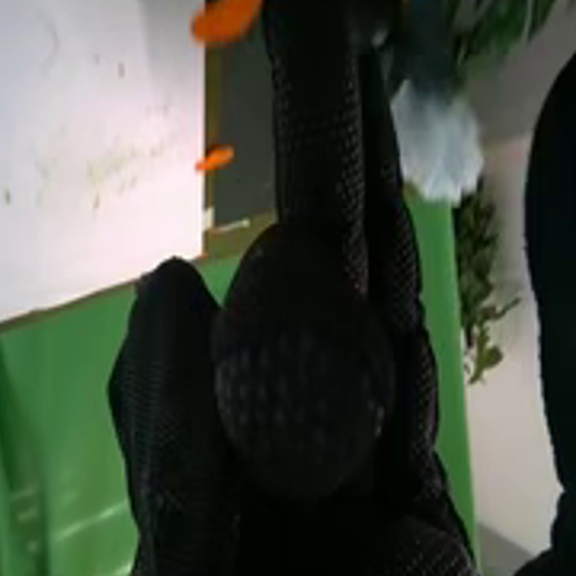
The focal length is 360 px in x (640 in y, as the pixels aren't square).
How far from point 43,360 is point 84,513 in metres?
0.328

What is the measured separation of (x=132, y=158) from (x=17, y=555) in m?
1.410

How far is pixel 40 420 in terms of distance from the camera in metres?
1.214

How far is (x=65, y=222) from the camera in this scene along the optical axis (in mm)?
200

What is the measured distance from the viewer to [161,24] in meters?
0.109

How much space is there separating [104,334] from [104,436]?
0.202m

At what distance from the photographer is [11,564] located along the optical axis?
117.4cm

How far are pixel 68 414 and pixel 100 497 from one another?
0.642 ft

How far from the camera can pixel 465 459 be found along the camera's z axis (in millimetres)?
1536

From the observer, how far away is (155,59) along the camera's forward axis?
12.0 centimetres

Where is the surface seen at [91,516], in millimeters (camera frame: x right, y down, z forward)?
(-687, 449, 1252)

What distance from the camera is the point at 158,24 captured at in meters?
0.109

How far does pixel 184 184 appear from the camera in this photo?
209 millimetres

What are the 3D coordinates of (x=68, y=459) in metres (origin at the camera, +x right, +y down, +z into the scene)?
(-0.752, 0.331, 1.235)

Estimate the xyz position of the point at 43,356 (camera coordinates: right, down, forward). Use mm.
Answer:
(-823, 130, 1217)

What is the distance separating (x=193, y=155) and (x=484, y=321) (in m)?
2.943

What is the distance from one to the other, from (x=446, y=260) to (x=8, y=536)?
5.492ft

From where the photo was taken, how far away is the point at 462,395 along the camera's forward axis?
1.514 meters
